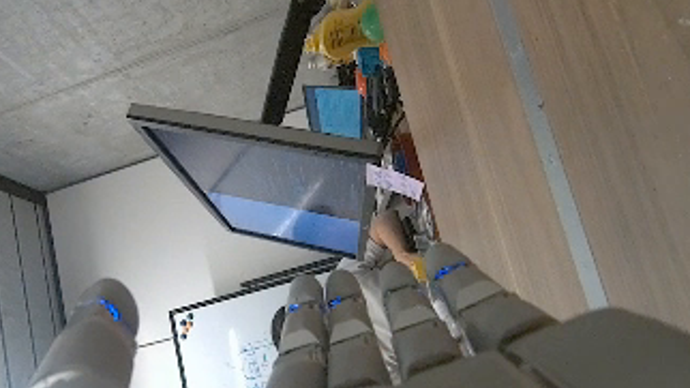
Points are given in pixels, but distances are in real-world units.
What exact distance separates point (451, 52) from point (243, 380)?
6.048ft

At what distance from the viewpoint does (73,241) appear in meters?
2.302

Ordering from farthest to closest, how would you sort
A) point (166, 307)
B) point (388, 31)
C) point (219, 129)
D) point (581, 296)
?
1. point (166, 307)
2. point (219, 129)
3. point (388, 31)
4. point (581, 296)

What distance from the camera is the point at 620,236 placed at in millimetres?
234

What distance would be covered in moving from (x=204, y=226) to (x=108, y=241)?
0.532 m

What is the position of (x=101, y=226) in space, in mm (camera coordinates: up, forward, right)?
(-144, 2326, -1294)

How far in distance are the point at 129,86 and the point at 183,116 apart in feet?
4.284

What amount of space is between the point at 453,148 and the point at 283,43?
572 millimetres

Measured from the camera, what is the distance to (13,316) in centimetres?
183.2

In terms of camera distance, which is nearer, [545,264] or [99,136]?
[545,264]

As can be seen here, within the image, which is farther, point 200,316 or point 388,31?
point 200,316

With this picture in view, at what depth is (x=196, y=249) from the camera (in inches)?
91.62

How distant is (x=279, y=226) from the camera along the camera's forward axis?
3.551 ft

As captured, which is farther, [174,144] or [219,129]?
[174,144]

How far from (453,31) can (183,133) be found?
0.437 meters

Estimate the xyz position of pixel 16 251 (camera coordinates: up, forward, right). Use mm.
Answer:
(-236, 1979, -1562)

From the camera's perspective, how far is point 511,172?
1.073 feet

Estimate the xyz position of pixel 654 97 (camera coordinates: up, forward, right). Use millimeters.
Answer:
(29, 201, 104)

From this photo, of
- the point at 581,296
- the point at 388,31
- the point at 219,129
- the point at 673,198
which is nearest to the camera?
the point at 673,198

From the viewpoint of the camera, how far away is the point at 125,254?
7.546 feet

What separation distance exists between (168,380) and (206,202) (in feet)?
4.843

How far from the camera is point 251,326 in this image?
2.009 meters

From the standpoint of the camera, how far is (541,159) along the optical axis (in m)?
0.290
